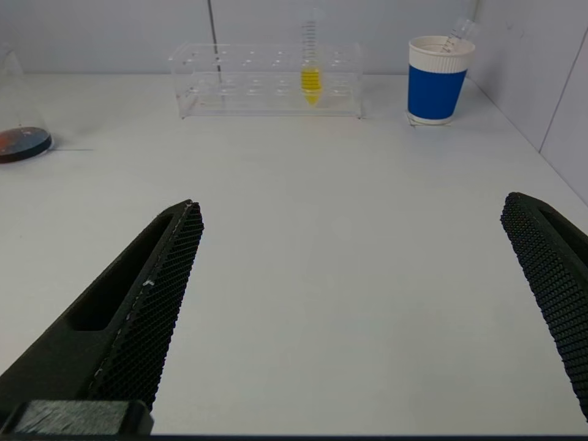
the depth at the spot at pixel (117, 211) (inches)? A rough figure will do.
15
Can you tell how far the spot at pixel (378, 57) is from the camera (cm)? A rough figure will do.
64
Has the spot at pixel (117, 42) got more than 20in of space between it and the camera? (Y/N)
Y
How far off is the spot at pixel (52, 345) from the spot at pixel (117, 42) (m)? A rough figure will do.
0.69
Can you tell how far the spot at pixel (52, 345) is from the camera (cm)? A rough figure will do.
8
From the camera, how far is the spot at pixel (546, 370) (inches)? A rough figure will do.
9
